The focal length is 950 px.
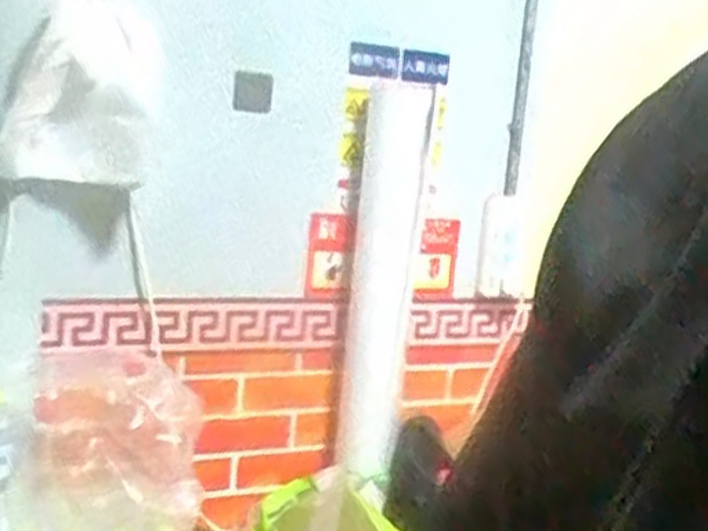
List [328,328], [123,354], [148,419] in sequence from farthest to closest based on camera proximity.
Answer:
[328,328]
[123,354]
[148,419]

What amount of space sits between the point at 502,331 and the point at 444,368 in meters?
0.15

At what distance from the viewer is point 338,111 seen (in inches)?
64.16

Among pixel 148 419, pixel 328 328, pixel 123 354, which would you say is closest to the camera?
pixel 148 419

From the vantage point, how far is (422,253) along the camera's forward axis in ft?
5.17

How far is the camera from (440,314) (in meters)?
1.65

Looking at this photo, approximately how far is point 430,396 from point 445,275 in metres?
0.21

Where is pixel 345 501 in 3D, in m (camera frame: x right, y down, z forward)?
(-0.014, 0.364, 1.475)

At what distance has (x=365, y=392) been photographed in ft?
5.18

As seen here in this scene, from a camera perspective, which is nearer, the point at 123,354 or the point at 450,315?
the point at 123,354

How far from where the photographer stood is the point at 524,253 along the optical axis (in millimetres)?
1758

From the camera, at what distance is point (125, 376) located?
1434mm

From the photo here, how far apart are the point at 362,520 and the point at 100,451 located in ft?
1.39

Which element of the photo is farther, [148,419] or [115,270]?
[115,270]

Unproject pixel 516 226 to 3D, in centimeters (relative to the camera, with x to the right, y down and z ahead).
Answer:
(29.6, -7.2, 172.9)

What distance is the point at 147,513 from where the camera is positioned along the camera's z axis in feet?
4.43

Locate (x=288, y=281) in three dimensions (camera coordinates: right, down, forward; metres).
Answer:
(-0.123, 0.030, 1.793)

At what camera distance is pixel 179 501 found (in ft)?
4.47

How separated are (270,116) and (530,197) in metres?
0.53

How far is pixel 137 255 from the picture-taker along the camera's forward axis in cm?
141.8

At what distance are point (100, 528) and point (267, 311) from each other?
41.4 centimetres

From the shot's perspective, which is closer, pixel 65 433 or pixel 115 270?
pixel 65 433

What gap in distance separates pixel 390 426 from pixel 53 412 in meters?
0.55
